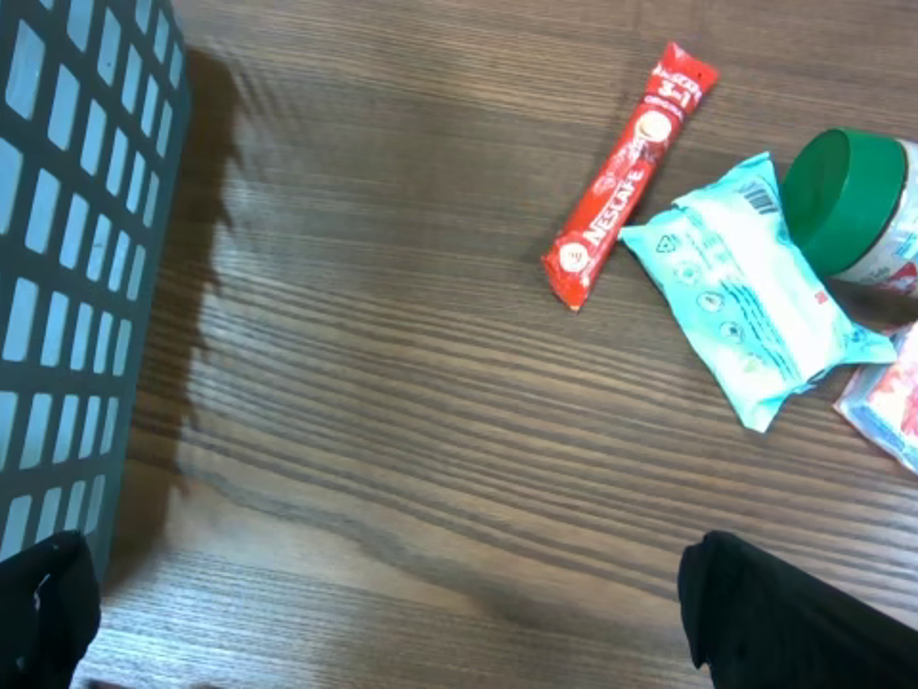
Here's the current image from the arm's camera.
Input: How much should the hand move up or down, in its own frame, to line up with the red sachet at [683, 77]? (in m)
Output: 0.055 meters up
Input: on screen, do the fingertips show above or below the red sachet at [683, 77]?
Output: below
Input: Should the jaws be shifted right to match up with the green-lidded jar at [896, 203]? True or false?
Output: true
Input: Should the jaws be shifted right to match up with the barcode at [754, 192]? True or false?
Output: true
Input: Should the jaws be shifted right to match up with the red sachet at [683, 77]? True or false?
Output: true
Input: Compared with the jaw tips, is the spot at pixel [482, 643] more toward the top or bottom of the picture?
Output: bottom
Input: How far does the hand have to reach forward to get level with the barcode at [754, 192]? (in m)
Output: 0.233 meters
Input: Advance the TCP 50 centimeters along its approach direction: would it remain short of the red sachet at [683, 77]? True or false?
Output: false
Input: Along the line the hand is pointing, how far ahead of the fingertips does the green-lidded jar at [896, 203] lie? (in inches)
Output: 7.7 inches
